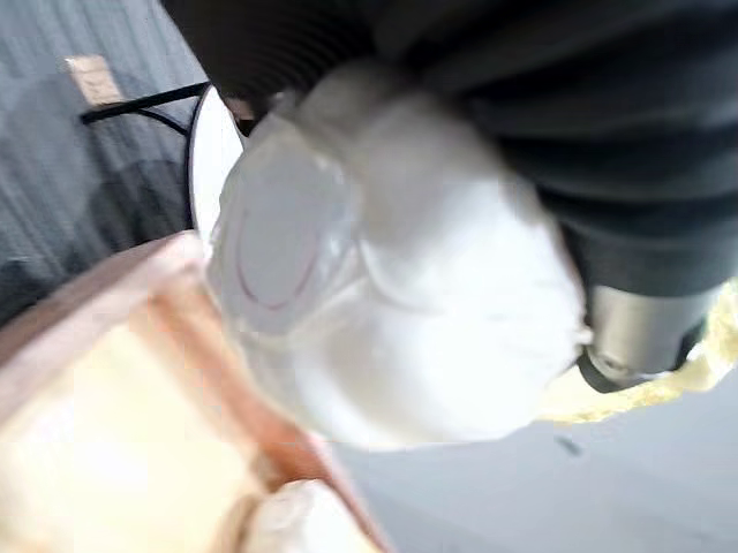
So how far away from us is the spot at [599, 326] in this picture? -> The depth is 76 millimetres.
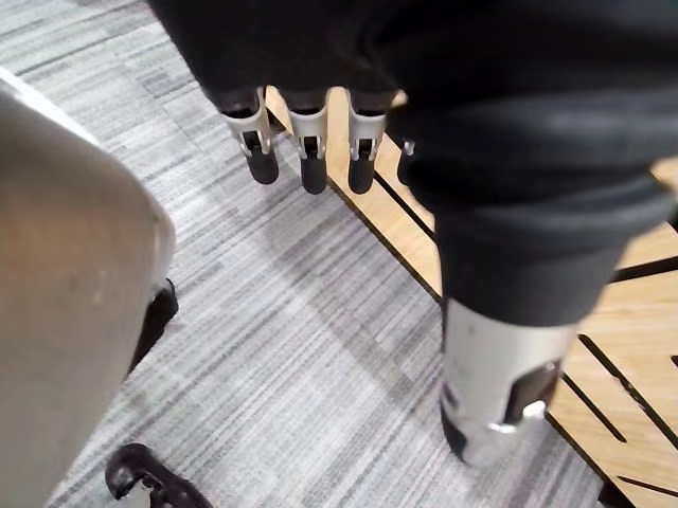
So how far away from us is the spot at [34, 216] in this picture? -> The depth is 104 millimetres.
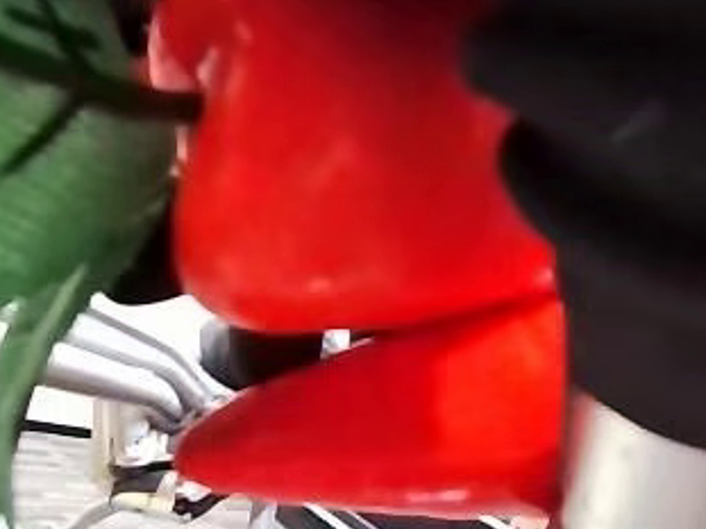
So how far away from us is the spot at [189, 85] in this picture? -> The depth is 80 millimetres.
